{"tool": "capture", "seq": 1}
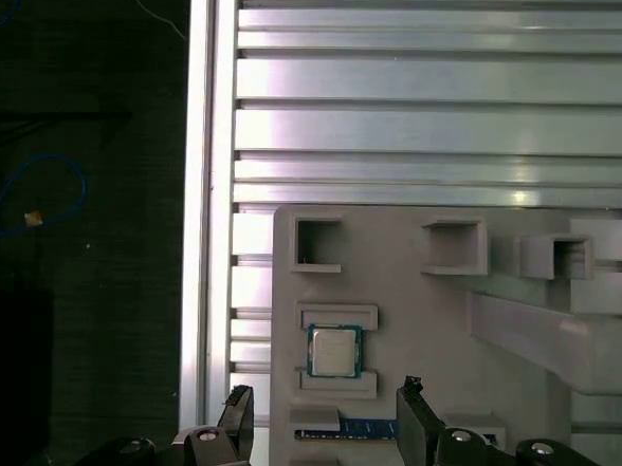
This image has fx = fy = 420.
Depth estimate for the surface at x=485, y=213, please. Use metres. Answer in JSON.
{"estimate_m": 0.313}
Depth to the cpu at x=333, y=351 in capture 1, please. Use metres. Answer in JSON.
{"estimate_m": 0.292}
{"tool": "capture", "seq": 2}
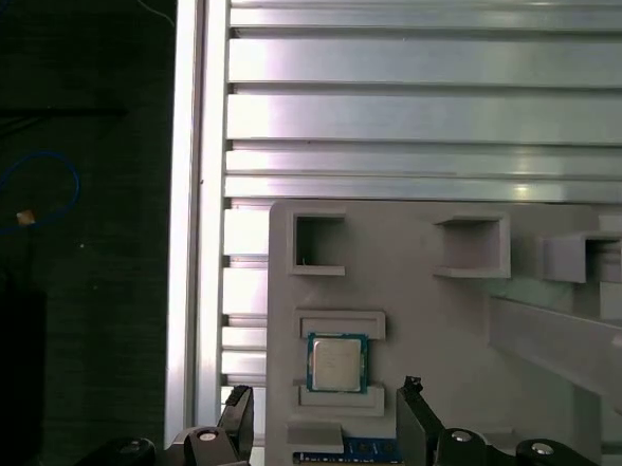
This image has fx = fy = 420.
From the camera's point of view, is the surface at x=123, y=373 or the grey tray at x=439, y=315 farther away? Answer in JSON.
{"estimate": "surface at x=123, y=373"}
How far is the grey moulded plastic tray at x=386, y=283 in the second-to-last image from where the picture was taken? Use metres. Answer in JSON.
{"estimate_m": 0.308}
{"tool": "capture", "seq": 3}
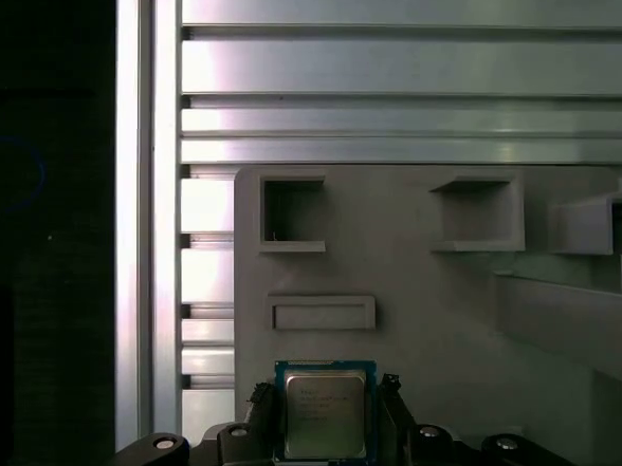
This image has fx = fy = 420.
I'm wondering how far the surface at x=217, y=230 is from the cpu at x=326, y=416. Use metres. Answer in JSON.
{"estimate_m": 0.129}
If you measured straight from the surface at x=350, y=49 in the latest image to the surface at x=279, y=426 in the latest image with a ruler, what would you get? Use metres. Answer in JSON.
{"estimate_m": 0.203}
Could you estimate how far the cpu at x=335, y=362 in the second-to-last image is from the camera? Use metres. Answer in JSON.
{"estimate_m": 0.261}
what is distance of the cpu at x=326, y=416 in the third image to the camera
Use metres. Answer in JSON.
{"estimate_m": 0.144}
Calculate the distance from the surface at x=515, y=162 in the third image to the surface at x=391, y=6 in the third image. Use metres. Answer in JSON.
{"estimate_m": 0.115}
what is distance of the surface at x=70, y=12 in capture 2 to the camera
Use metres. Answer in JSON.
{"estimate_m": 1.184}
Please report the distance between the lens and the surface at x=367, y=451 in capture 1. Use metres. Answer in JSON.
{"estimate_m": 0.303}
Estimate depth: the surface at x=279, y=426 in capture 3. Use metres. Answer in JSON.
{"estimate_m": 0.143}
